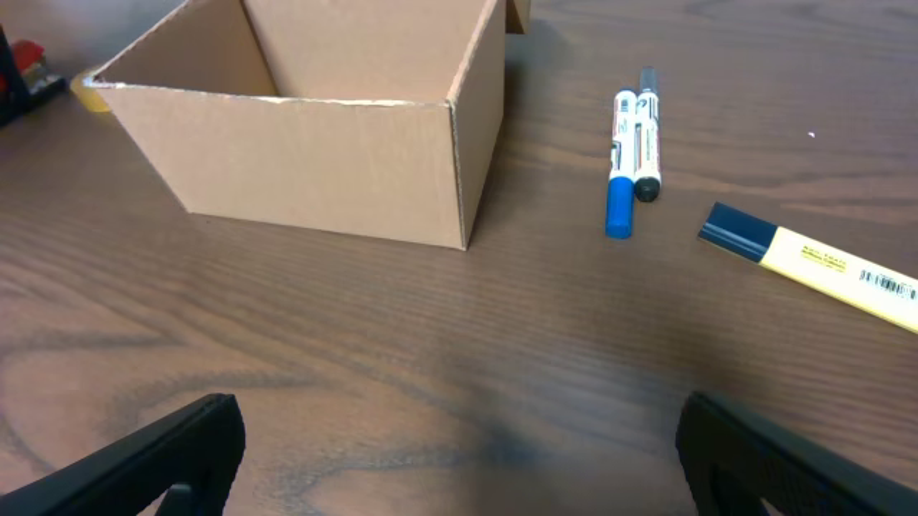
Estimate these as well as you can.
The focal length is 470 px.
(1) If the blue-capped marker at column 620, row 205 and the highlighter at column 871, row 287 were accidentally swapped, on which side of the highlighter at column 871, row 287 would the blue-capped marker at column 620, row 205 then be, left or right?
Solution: right
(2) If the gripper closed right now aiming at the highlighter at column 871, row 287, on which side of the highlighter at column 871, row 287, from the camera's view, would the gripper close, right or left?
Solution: left
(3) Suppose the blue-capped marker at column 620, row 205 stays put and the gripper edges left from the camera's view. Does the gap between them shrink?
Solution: no
